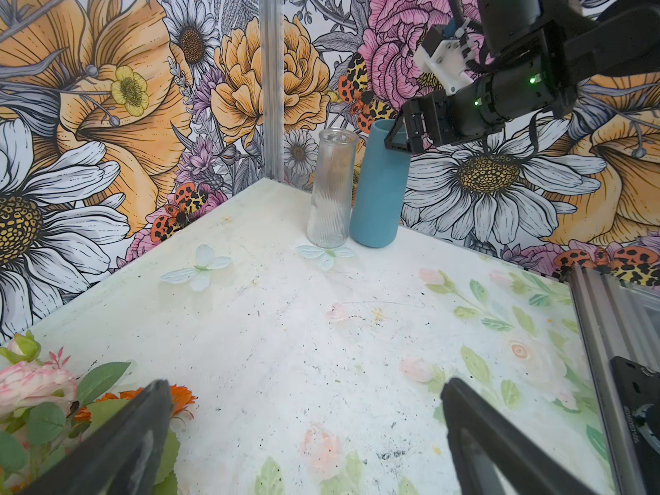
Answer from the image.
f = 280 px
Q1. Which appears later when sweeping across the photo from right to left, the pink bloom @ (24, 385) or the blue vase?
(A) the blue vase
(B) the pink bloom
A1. B

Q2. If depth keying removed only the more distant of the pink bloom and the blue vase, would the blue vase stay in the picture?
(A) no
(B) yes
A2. A

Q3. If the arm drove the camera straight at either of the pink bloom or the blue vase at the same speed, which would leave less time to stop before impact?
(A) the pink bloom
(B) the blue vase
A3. A

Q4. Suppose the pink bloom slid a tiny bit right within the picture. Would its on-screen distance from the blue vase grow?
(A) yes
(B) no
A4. B

